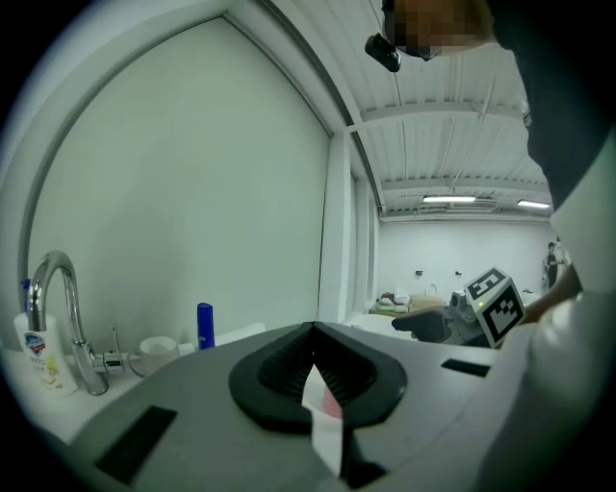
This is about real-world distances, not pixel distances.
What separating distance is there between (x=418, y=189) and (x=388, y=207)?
4.171 feet

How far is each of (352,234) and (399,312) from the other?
117.9 cm

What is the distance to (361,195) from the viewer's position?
221.5cm

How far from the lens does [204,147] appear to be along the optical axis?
1.343 ft

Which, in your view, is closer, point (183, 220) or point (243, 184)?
point (183, 220)

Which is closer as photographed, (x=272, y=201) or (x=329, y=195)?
(x=272, y=201)

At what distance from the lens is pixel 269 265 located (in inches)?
28.26

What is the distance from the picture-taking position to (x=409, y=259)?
11.420ft

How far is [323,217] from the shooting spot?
1.323 m

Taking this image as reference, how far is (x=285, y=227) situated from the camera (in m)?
0.837

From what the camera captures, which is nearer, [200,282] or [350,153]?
[200,282]

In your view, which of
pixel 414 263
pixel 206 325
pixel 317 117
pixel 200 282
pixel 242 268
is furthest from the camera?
pixel 414 263

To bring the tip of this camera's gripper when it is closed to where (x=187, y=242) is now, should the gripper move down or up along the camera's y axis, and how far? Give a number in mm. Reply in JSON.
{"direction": "up", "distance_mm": 71}

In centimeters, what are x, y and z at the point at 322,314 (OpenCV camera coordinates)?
(10.9, 57.7, 118.4)

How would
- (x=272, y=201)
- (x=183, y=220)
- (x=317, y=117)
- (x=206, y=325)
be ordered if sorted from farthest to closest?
(x=317, y=117) → (x=272, y=201) → (x=183, y=220) → (x=206, y=325)

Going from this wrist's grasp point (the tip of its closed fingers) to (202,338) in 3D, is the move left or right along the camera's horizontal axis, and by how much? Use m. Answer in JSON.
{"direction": "left", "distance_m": 0.246}

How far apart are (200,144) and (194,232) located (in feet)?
1.088

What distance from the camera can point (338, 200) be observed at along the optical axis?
129.7 centimetres

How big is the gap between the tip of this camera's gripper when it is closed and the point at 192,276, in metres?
0.496

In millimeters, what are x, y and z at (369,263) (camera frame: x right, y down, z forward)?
(1171, 316, 2765)

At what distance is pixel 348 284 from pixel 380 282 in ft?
8.199

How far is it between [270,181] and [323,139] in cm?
108.2

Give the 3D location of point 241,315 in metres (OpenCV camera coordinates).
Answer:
(-0.298, 0.293, 0.560)

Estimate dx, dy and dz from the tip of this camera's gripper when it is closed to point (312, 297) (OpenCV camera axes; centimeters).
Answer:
(0.9, 33.5, 99.2)

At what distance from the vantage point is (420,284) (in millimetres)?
3232

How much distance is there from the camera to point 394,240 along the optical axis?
12.355ft

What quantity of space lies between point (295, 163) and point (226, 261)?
0.791 meters
